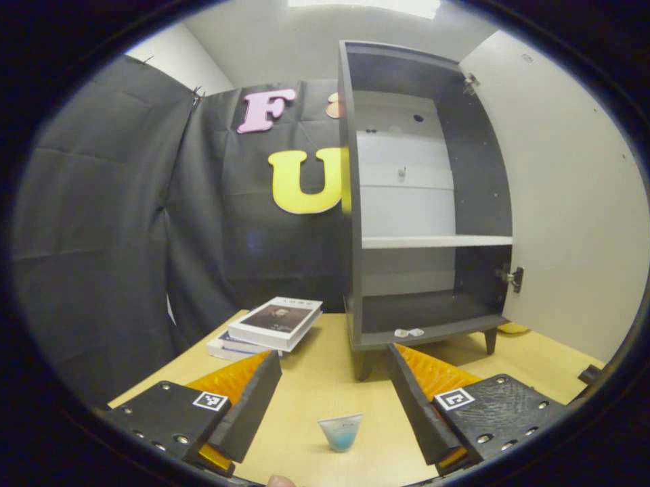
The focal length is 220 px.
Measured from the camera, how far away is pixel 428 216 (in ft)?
0.929

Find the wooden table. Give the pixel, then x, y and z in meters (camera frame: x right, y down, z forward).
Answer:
(313, 385), at (-0.014, 0.168, 0.179)

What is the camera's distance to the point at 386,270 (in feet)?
0.931

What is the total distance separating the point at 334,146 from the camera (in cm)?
40.4

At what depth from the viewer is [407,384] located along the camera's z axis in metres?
0.080

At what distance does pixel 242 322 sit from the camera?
219 millimetres

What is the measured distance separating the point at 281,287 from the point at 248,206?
0.186m

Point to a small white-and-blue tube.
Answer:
(340, 431)

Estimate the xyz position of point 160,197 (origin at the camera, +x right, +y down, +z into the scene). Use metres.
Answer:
(-0.375, -0.120, 0.377)

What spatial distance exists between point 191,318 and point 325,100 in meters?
0.670

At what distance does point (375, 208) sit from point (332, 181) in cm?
13.7

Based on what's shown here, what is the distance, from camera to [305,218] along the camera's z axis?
15.54 inches

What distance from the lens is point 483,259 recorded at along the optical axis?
21.4 centimetres

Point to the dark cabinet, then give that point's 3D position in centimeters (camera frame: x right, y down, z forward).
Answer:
(424,203), at (14.3, -6.7, 28.3)

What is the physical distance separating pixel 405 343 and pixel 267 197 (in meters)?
0.357

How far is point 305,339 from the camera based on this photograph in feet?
0.926

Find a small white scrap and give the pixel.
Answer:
(405, 333)

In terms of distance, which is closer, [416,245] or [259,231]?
[416,245]

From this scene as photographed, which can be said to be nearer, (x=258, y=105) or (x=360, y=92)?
(x=360, y=92)

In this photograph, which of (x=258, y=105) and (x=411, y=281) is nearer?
(x=411, y=281)

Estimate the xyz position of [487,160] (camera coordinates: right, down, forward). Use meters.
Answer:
(0.194, -0.115, 0.188)
